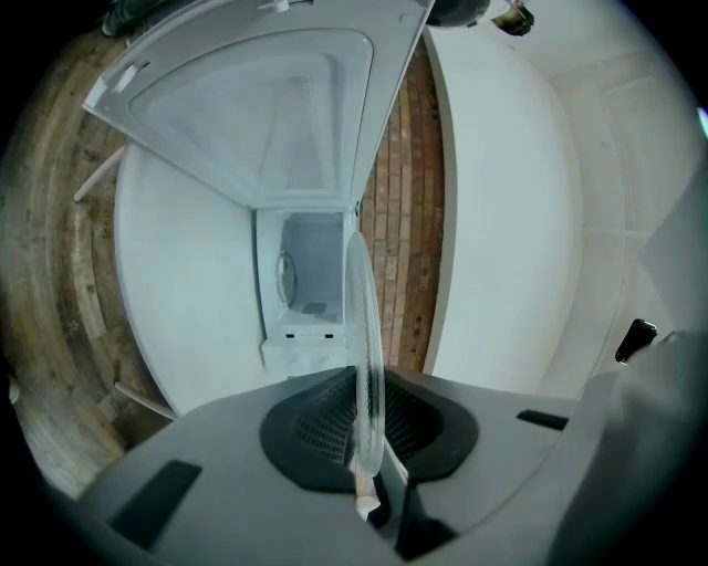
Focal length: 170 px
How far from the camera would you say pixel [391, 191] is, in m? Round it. Estimated at 0.69m.
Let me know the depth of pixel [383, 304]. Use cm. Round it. The depth is 80cm.
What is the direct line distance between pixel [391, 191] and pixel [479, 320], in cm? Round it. Looks like 79cm.
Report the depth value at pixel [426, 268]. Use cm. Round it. It's about 80cm away.
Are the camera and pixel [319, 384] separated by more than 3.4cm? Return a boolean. true
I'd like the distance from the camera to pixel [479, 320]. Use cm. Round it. The camera is 76cm from pixel [479, 320].
